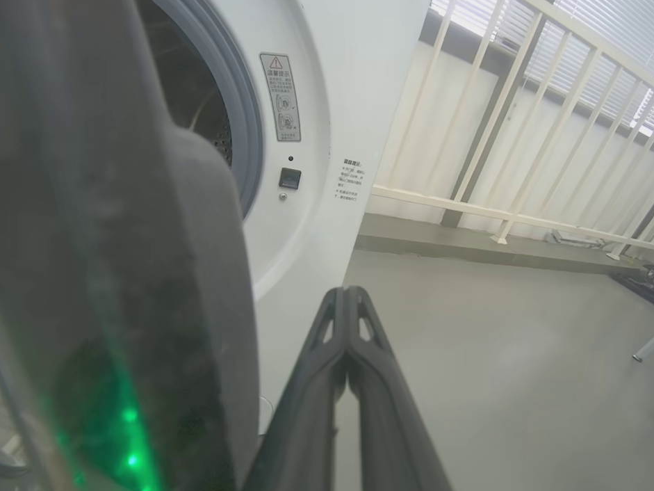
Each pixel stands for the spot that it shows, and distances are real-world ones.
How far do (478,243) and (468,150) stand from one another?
1.389 feet

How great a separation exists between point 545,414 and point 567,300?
77.5 centimetres

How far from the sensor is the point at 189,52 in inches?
12.26

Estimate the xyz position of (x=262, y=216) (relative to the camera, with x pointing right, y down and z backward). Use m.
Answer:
(-0.073, -0.033, -0.397)

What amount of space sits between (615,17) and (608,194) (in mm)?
801

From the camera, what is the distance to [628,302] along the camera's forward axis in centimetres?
152.5

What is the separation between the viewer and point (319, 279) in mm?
447

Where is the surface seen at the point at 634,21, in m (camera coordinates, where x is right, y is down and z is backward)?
(1.211, -0.888, -1.203)

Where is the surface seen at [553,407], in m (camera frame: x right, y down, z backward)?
(0.555, 0.399, -0.813)

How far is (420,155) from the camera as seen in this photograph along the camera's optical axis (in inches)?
53.39

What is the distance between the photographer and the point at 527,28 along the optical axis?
111.0 cm

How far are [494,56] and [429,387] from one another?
3.722 ft

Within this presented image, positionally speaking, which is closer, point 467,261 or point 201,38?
point 201,38

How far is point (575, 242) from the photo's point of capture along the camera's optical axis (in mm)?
1724

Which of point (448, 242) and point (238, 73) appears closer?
point (238, 73)

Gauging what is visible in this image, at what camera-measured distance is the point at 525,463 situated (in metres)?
0.660

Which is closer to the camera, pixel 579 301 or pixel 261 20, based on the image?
pixel 261 20

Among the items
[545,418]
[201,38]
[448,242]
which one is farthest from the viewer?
[448,242]

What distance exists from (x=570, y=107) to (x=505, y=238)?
2.063 ft

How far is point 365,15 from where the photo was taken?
0.992 feet

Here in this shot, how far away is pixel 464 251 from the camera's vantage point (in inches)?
58.05

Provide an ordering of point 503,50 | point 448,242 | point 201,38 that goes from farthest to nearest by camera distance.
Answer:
1. point 448,242
2. point 503,50
3. point 201,38

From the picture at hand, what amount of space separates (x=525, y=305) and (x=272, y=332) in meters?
1.137
